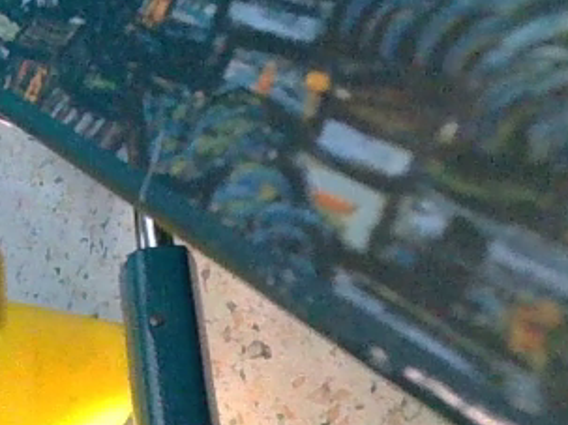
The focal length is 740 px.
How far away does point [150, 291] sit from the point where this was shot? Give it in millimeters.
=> 95 mm
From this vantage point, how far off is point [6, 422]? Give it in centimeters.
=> 12.9 cm
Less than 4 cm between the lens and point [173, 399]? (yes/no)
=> no
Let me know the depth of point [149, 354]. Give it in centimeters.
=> 9.2 cm
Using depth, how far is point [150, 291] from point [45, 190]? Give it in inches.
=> 4.8 in
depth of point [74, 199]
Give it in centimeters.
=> 19.3 cm
